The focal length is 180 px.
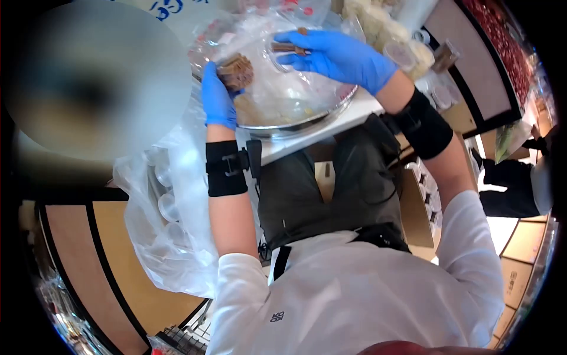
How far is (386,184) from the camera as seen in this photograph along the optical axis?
45.3 cm

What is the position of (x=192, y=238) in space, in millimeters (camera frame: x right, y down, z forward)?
(-181, 120, 301)

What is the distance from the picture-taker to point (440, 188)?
23.4 cm

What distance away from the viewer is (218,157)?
305mm

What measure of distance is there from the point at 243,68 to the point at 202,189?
0.25m

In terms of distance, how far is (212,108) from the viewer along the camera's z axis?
28.0 cm

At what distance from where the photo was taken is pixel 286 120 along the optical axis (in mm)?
410

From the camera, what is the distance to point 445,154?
199mm

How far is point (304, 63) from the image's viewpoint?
24.0 centimetres

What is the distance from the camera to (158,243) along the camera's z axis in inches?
11.11

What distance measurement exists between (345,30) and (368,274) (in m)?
0.46

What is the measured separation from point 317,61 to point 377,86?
98mm

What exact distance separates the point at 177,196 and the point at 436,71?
0.83 m

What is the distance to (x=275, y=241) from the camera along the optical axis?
496mm

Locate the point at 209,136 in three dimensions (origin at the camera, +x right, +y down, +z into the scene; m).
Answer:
(-0.135, -0.068, 0.289)

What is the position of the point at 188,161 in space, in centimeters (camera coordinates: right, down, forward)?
(-19.9, -2.9, 32.8)

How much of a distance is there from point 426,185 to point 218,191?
636mm
